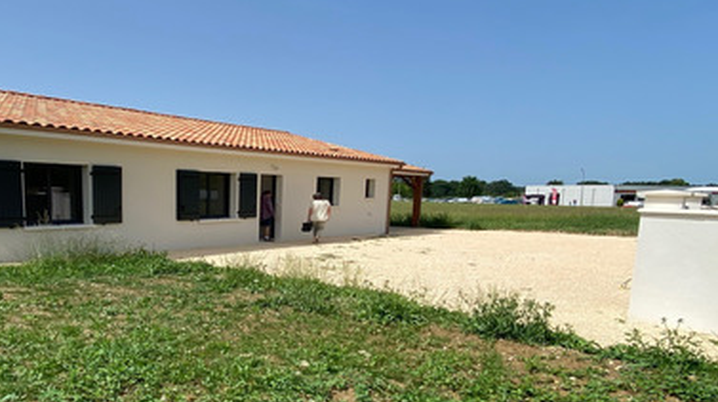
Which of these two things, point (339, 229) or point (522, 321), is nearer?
point (522, 321)

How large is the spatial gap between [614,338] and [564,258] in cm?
828

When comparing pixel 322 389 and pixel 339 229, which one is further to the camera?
pixel 339 229

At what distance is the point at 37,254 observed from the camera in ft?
29.8

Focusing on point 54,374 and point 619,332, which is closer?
point 54,374

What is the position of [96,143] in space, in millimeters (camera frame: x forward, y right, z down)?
(10411, -5567, -1209)

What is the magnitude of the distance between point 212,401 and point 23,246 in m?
7.89

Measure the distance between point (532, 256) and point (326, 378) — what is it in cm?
1161

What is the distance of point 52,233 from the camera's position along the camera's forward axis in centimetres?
972

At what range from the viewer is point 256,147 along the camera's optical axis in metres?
14.1

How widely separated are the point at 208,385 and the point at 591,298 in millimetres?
7342

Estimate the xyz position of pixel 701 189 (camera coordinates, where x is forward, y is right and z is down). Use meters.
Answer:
(8.82, 4.70, -0.10)

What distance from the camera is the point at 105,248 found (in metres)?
10.2

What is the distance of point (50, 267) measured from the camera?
8144 mm

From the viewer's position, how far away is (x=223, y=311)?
247 inches

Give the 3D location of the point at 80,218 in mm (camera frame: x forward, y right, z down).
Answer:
(10680, -6130, 370)

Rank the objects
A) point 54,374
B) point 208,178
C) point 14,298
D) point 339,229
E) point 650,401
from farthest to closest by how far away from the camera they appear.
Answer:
1. point 339,229
2. point 208,178
3. point 14,298
4. point 650,401
5. point 54,374

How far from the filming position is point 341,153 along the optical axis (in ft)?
61.2

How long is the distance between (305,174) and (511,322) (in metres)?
11.1

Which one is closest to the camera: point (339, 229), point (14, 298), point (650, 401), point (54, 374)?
point (54, 374)

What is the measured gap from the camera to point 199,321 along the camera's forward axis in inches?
225

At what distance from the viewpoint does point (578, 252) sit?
16349 millimetres

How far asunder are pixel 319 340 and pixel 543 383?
6.67ft
